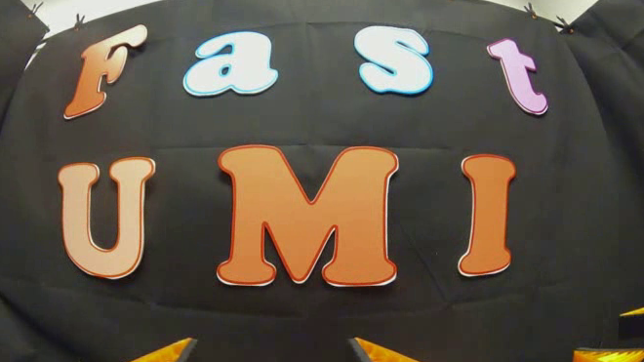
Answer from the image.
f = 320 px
Question: Find the distance between the spot at pixel (490, 212) and the camera. No need to be exact.
Answer: The distance from the camera to the spot at pixel (490, 212) is 64 centimetres.

Question: When you look at this picture and think about how far things are from the camera, which would you say is nearer, the spot at pixel (465, 292) or the spot at pixel (31, 89)?
Answer: For the spot at pixel (465, 292) versus the spot at pixel (31, 89), closer to the camera is the spot at pixel (465, 292).

Question: Can you tell how far the spot at pixel (463, 219) is from the camera? No need to be exact.
Answer: The distance from the camera to the spot at pixel (463, 219) comes out to 64 centimetres.

Question: If I'm looking through this camera, how far away is the spot at pixel (495, 287)? No need to be exact.
Answer: The z-distance from the camera to the spot at pixel (495, 287) is 61 centimetres.

Question: distance from camera to the spot at pixel (296, 120)? No need to be exact.
Answer: The z-distance from the camera to the spot at pixel (296, 120) is 70 centimetres.

Question: Need depth of the spot at pixel (107, 163) from the camera. No need to be exact.
Answer: Relative to the camera, the spot at pixel (107, 163) sits at a depth of 67 centimetres.

Question: Let me check the distance from the spot at pixel (31, 89) to the spot at pixel (107, 163). No need to be exact.
Answer: The distance of the spot at pixel (31, 89) from the spot at pixel (107, 163) is about 62 centimetres.

Question: Determine the distance from the spot at pixel (463, 219) to the spot at pixel (465, 292). No need to be exact.
Answer: The actual distance between the spot at pixel (463, 219) and the spot at pixel (465, 292) is close to 19 centimetres.

